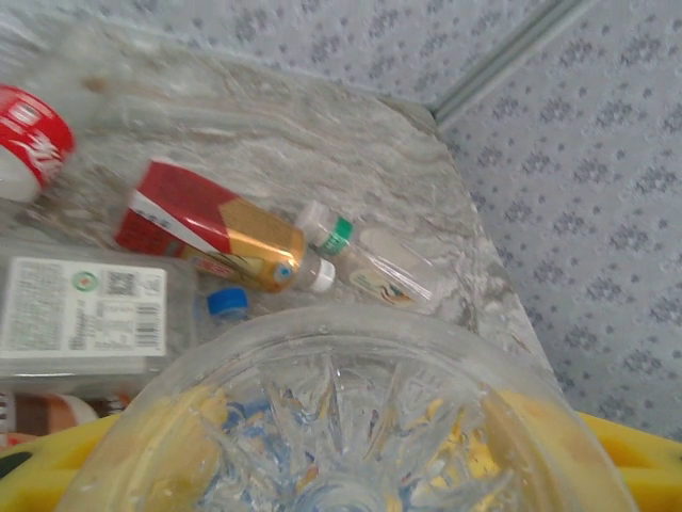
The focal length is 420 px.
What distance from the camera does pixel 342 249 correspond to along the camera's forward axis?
426mm

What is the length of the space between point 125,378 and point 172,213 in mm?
114

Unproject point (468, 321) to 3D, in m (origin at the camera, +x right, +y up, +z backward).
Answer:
(0.164, -0.087, -0.561)

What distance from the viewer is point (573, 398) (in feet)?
2.223

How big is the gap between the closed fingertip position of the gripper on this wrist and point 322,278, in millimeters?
290

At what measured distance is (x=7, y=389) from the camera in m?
0.219

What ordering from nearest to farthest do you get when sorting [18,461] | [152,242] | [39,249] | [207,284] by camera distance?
[18,461] < [39,249] < [152,242] < [207,284]

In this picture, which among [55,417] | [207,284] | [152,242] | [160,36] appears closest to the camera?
[55,417]

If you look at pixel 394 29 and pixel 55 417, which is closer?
pixel 55 417

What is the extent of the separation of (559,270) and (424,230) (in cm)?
26.2

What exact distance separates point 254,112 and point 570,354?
0.605m

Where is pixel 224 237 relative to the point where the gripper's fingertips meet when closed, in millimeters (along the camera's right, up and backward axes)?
(-94, 50, -225)

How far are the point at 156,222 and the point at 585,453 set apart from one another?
0.962 ft

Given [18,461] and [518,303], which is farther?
[518,303]

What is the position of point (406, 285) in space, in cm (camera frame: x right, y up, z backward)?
(6.4, -3.0, -44.3)

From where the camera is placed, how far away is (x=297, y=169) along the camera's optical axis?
48.9 cm

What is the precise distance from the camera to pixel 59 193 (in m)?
0.318

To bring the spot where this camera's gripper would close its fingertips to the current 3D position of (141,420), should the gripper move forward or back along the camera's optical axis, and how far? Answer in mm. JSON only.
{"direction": "back", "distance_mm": 19}

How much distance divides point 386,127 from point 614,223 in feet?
1.216

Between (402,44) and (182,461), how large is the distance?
66.2 cm

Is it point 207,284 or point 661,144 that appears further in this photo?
point 661,144

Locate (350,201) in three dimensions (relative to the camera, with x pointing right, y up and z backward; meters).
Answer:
(0.005, 0.069, -0.522)

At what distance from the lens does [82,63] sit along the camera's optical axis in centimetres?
37.8

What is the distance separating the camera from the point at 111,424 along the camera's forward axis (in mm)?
73

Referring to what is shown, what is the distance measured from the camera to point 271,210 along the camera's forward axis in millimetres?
439

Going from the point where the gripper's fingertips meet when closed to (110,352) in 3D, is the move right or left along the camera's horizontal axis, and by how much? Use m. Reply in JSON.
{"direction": "left", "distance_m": 0.142}

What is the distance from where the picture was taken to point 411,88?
0.729 metres
